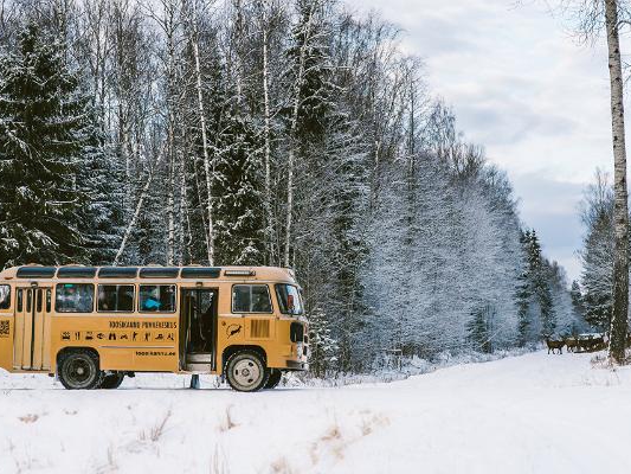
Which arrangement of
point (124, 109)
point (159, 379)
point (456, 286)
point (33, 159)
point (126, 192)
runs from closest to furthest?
point (159, 379) < point (33, 159) < point (126, 192) < point (124, 109) < point (456, 286)

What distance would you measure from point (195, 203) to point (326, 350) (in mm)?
11030

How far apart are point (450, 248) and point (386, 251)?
53.1 ft

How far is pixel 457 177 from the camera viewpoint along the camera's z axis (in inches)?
2642

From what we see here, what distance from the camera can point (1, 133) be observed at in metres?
28.7

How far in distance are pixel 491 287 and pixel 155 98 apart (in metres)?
33.0

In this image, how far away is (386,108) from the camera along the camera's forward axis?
1881 inches

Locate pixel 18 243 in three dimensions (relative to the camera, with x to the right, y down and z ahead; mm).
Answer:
(-10701, 234, 27471)

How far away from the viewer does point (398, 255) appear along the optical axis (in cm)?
4343

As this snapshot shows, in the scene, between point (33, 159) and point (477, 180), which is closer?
point (33, 159)

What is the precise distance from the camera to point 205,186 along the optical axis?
33420 millimetres

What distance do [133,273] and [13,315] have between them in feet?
9.42

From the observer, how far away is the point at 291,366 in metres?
16.3

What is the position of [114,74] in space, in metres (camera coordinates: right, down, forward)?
(-11.31, -9.15, 42.96)

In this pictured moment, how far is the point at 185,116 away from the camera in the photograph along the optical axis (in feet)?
94.6

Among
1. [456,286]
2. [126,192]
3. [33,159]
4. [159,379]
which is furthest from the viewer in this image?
[456,286]

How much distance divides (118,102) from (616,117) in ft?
97.9

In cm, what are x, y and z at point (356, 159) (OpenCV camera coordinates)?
(202, -377, 3742)

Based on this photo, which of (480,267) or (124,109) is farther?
(480,267)

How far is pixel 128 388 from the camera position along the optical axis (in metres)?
17.9

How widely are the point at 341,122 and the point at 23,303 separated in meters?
22.0

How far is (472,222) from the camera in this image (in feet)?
206

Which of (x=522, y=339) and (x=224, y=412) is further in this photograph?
(x=522, y=339)
